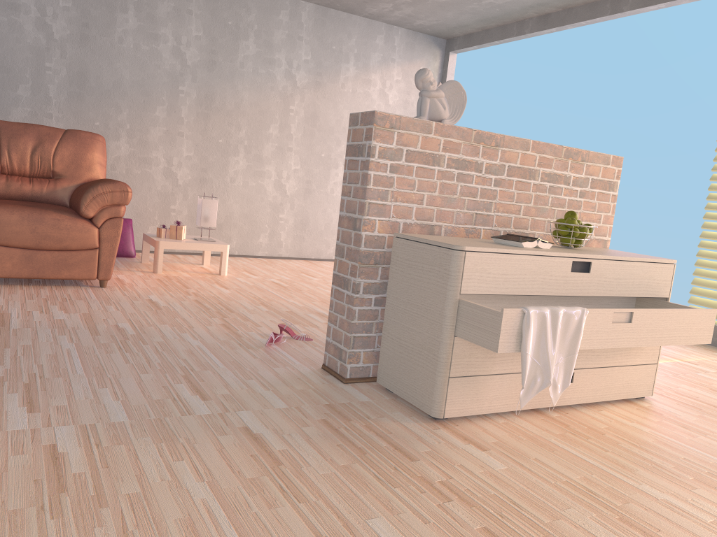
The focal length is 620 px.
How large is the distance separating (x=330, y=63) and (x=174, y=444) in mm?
5046

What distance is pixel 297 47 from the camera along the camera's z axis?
5913 mm

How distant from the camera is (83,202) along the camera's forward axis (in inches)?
143

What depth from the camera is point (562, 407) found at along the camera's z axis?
2445 mm

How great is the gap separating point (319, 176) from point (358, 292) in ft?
13.1

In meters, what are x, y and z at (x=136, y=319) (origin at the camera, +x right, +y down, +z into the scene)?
(-1.10, 0.26, 3.09)

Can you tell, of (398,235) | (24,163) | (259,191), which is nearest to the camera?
(398,235)

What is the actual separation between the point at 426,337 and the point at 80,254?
7.98ft

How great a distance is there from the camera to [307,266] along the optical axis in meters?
5.81

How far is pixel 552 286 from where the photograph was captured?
227 cm

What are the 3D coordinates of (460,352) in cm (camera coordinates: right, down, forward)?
(35, 28, 211)

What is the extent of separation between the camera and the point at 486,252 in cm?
210

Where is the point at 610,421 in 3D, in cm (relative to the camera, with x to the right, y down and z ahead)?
(95, 58, 233)

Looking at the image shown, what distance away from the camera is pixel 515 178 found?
8.86 ft

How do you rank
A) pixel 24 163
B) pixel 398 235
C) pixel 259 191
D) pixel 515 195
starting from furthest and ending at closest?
pixel 259 191
pixel 24 163
pixel 515 195
pixel 398 235

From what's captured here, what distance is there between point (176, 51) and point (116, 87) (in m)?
0.61

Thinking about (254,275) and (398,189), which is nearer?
(398,189)

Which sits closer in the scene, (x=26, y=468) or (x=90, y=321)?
(x=26, y=468)

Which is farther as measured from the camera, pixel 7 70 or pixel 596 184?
pixel 7 70

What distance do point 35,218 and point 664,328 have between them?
324 cm

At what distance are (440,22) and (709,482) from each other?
5194mm

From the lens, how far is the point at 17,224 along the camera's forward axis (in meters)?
3.47

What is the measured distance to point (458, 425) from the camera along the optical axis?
2121mm
